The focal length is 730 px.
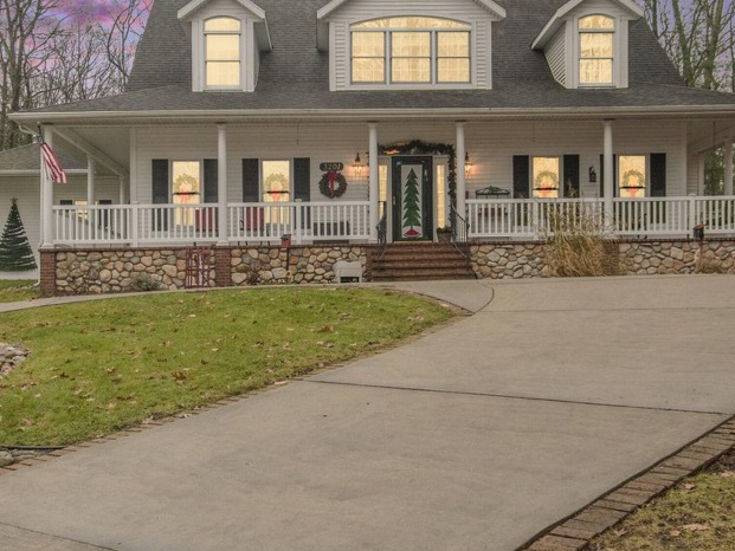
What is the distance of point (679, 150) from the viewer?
1842cm

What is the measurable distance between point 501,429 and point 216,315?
6466 mm

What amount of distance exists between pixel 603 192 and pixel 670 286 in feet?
22.5

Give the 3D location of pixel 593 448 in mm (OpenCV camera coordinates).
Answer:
(1371, 1050, 4462)

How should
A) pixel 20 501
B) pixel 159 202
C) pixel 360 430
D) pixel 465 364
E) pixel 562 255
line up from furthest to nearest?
pixel 159 202 > pixel 562 255 > pixel 465 364 > pixel 360 430 > pixel 20 501

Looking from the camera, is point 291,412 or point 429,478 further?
point 291,412

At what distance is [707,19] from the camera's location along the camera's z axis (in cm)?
2612

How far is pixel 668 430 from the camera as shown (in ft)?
15.5

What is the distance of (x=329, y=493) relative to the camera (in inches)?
156

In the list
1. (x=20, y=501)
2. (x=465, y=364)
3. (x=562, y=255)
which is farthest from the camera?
(x=562, y=255)

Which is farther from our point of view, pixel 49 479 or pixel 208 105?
pixel 208 105

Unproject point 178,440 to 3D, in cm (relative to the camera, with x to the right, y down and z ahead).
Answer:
(-132, 115, 511)

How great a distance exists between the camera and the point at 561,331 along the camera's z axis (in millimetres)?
8586

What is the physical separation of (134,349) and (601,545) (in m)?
6.42

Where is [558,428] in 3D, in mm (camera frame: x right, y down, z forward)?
(1276, 1025, 4922)

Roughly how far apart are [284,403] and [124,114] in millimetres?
11539

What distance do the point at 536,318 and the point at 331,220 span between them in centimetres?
812

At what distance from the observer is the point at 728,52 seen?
26.5 meters

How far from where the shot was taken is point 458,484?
399cm

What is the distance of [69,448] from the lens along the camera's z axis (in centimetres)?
515

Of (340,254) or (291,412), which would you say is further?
(340,254)

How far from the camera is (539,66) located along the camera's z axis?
1987cm

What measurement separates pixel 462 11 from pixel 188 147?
7.76 metres
